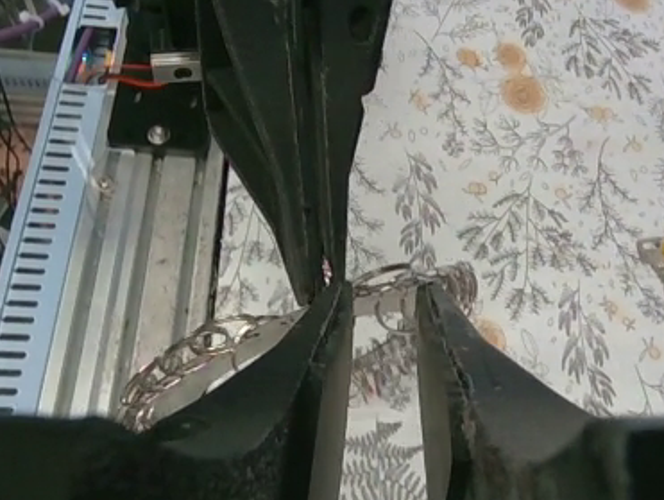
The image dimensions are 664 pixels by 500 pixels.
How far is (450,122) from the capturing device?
1.790 feet

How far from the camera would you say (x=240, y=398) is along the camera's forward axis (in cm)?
8.8

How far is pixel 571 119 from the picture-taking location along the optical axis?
0.56 metres

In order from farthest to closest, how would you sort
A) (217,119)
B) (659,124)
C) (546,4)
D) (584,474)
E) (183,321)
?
(546,4) > (659,124) > (183,321) > (217,119) > (584,474)

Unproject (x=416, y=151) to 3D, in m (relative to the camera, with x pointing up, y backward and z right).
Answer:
(0.075, -0.531, 0.065)

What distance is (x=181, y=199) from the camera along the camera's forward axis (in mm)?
494

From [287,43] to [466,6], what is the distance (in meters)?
0.47

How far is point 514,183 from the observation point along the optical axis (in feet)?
1.73

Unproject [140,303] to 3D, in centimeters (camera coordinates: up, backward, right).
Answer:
(-3.4, -45.9, -12.1)

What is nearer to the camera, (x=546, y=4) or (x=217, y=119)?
(x=217, y=119)

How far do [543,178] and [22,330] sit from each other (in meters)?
0.38

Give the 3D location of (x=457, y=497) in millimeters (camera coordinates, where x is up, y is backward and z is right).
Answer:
(-22, -64, 11)

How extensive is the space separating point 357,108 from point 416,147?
34.3 cm

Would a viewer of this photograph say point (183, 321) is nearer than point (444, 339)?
No

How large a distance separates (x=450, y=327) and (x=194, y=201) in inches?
15.73

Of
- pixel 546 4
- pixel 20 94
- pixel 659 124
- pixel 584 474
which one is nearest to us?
pixel 584 474

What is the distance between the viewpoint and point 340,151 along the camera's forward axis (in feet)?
0.65

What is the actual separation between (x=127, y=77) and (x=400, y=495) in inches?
13.58

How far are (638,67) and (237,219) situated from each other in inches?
14.94

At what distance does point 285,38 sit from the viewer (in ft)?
0.60

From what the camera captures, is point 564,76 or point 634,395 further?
point 564,76

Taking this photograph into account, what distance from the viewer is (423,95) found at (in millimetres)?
555

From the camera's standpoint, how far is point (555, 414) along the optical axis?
0.08m
